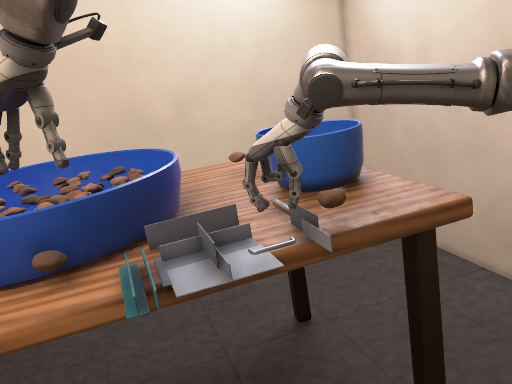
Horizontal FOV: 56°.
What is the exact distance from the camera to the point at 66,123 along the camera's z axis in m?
2.482

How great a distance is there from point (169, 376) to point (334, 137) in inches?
45.28

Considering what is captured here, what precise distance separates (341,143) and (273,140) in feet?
1.411

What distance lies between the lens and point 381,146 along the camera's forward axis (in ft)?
9.142

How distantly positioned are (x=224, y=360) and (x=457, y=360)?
831mm

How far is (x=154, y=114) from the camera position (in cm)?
261.5

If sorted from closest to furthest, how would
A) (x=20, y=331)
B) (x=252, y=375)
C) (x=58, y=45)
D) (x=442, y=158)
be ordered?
(x=58, y=45) → (x=20, y=331) → (x=252, y=375) → (x=442, y=158)

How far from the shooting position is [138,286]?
0.817 metres

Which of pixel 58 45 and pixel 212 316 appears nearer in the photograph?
pixel 58 45

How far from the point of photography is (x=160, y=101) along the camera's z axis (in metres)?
2.612

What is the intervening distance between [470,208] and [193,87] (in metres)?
1.931

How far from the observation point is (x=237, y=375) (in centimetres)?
171.8

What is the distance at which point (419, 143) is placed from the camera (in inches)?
96.18

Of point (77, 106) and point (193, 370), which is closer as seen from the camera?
point (193, 370)

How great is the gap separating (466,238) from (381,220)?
1.523 meters

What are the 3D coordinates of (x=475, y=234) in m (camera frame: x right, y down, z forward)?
(1.015, 0.197, 2.204)

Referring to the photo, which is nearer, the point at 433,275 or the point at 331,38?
the point at 433,275

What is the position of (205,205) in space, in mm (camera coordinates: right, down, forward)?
(-135, 36, 1272)

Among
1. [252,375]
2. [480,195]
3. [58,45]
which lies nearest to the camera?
[58,45]

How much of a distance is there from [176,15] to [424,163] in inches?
59.88

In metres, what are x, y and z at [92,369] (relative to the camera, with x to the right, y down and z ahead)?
(-0.653, 0.709, 1.903)

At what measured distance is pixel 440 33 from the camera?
212.2cm

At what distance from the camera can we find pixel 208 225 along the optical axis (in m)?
1.027
